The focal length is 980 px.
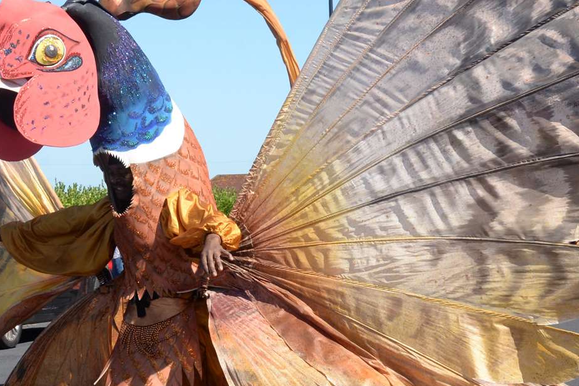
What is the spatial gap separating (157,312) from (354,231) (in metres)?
0.97

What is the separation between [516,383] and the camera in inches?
154

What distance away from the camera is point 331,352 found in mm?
3995

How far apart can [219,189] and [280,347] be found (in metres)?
21.0

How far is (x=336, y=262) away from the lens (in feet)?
13.5

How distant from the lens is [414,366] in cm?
392

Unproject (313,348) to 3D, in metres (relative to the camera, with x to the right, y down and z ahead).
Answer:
(0.10, 0.64, 4.01)

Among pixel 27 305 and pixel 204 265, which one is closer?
pixel 204 265

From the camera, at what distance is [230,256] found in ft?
13.7

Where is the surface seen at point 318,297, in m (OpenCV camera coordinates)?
(0.12, 0.44, 4.13)

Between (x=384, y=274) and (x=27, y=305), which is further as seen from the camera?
(x=27, y=305)

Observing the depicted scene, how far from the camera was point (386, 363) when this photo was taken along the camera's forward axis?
3993 millimetres

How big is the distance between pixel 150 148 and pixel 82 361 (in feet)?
4.07

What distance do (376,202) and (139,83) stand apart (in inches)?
45.3

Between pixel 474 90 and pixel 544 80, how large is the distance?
267 millimetres

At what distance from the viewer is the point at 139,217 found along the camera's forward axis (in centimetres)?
429

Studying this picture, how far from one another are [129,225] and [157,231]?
0.14m

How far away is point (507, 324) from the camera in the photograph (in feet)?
12.5

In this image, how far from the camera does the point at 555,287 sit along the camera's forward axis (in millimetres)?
3771

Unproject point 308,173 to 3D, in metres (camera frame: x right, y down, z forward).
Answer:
(0.08, -0.08, 4.19)

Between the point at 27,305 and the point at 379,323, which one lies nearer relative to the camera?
the point at 379,323
